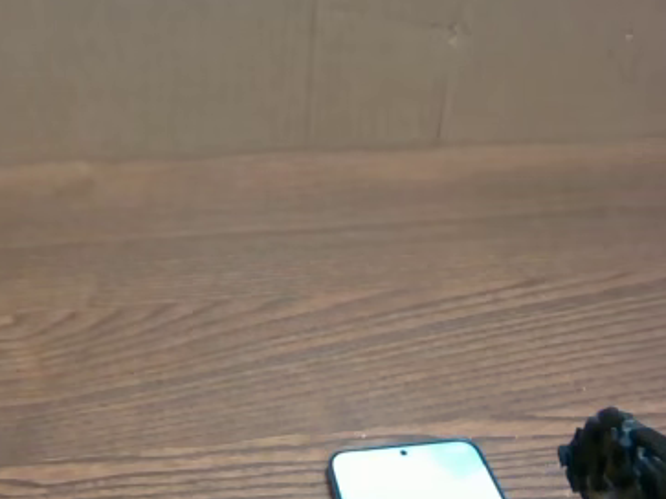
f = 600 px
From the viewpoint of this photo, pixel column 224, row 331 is 14.7 in away.
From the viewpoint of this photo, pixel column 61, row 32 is 20.1 in away.
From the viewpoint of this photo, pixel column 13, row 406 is 11.9 in away.
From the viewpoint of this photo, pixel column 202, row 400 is 12.7 in away.
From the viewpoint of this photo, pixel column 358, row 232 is 19.4 in away.
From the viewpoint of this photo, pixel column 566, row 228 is 20.6 in away.
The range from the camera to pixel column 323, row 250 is 18.3 in.
